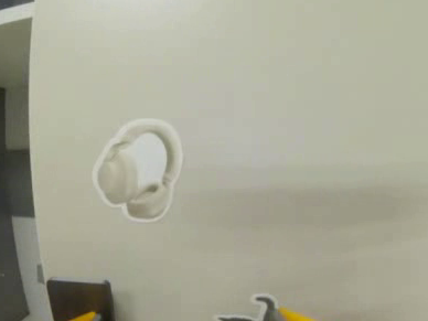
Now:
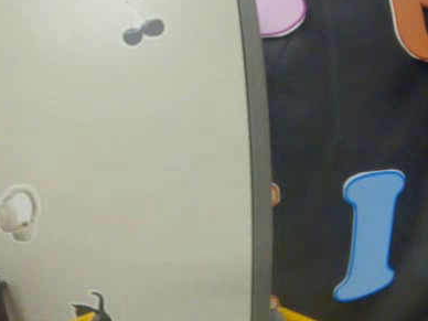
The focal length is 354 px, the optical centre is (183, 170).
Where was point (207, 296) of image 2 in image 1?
[410, 290]
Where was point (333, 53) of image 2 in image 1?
out of view
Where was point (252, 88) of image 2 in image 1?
out of view
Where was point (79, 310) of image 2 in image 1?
[228, 320]
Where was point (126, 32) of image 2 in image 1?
out of view
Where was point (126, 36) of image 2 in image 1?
out of view
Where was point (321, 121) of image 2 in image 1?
out of view
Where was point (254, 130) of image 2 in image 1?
out of view
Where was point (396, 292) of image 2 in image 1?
out of view
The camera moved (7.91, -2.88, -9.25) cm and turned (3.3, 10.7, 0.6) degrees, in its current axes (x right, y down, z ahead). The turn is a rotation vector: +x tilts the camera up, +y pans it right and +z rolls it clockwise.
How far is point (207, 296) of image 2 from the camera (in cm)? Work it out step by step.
Same point in image 1: (410, 290)
Lens distortion: too large to triangulate
Depth ≈ 27.1 cm
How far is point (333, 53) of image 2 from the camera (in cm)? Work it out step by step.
Same point in image 1: out of view, so can't triangulate
Depth ≈ 58.1 cm
